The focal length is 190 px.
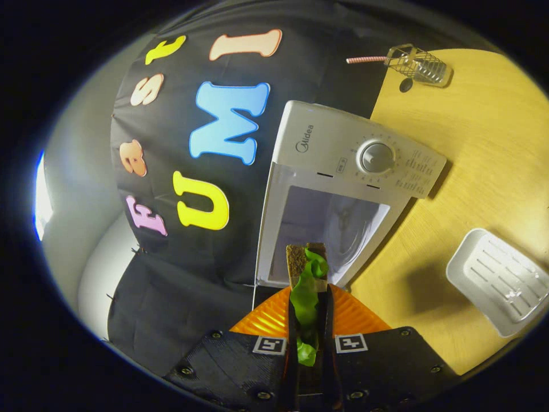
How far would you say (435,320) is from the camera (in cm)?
14.5

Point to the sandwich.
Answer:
(306, 281)

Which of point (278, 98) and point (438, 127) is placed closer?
point (438, 127)

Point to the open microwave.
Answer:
(334, 194)

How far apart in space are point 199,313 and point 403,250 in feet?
3.771

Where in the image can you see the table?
(489,149)

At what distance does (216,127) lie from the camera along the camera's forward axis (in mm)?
635

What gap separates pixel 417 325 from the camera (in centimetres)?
17.5

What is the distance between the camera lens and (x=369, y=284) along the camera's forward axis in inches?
14.59

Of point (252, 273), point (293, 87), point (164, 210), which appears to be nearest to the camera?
point (293, 87)

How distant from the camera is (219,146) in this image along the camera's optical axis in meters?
0.680

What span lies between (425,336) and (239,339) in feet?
1.004

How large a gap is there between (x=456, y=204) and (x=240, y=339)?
31.1cm

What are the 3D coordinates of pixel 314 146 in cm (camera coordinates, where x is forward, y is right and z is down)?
(19.0, 4.1, -7.5)

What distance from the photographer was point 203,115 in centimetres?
61.1

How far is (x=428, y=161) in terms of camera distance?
0.595 feet

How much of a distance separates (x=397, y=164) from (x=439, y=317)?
0.268 meters

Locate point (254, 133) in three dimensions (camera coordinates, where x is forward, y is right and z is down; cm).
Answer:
(63.2, -8.4, -30.0)

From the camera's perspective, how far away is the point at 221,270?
3.724 ft

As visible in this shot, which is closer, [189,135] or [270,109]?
[270,109]
